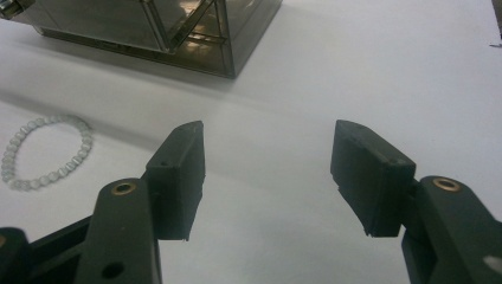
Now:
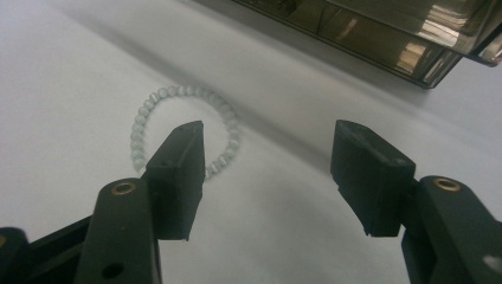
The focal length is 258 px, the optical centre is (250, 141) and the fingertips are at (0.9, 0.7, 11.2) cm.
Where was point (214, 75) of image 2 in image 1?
[76, 103]
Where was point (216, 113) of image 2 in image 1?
[76, 130]
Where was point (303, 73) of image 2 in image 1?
[146, 88]
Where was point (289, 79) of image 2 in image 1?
[135, 94]
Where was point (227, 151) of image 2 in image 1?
[79, 153]
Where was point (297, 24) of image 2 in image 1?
[143, 54]
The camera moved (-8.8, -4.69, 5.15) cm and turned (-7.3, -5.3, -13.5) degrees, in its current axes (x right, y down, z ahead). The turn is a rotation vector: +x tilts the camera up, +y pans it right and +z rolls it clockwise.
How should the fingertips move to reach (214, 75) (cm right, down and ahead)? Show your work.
In image 1: (76, 103)
Lens distortion: small
Without the rotation = (76, 103) rotated by (7.3, 5.3, 13.5) degrees = (120, 35)
Disparity in x = 120 - 214 = -94 px
Pixels from centre = 120 - 250 = -130 px
Depth = (focal length * move right - pixels from centre * move ahead) / disparity = (258 * (-8.8) - (-130) * 5.15) / (-94) = (-2270.4 - (-669.5)) / (-94) = -1600.9 / (-94) = 17.0 cm
Right of the camera = (x - centre x) * depth / focal length = (214 - 250) * 17.0 / 258 = -2.4 cm
Down from the camera = (y - centre y) * depth / focal length = (75 - 141) * 17.0 / 258 = -4.3 cm
From the fingertips = (right, down, depth) - fingertips = (-2.4, -4.3, 17.0) - (0.9, 0.7, 11.2) = (-3.3, -5.0, 5.8) cm
Would the fingertips close on that exact spot? no
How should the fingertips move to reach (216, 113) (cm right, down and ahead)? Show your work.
In image 1: (76, 130)
Lens distortion: small
Without the rotation = (76, 130) rotated by (7.3, 5.3, 13.5) degrees = (116, 62)
Disparity in x = 116 - 216 = -100 px
Pixels from centre = 116 - 250 = -134 px
Depth = (focal length * move right - pixels from centre * move ahead) / disparity = (258 * (-8.8) - (-134) * 5.15) / (-100) = (-2270.4 - (-690.1)) / (-100) = -1580.3 / (-100) = 15.8 cm
Right of the camera = (x - centre x) * depth / focal length = (216 - 250) * 15.8 / 258 = -2.1 cm
Down from the camera = (y - centre y) * depth / focal length = (113 - 141) * 15.8 / 258 = -1.7 cm
From the fingertips = (right, down, depth) - fingertips = (-2.1, -1.7, 15.8) - (0.9, 0.7, 11.2) = (-3.0, -2.4, 4.6) cm
Would the fingertips close on that exact spot? no
